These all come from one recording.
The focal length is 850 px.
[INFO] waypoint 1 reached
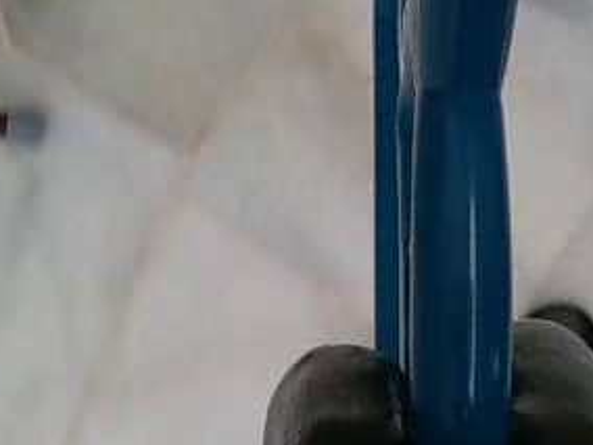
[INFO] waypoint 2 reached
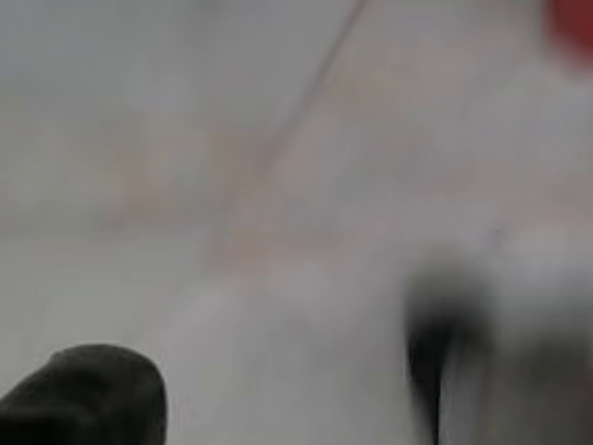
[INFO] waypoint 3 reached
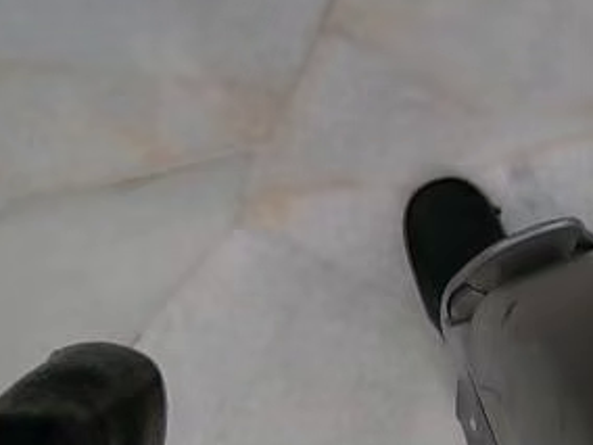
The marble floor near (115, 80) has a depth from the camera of 25 inches.
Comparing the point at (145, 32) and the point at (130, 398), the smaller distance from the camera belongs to the point at (130, 398).
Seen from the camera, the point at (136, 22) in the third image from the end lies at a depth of 27 inches.
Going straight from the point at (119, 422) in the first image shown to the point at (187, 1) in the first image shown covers 13 inches.
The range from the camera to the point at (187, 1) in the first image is 26 inches.
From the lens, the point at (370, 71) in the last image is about 24 inches away.
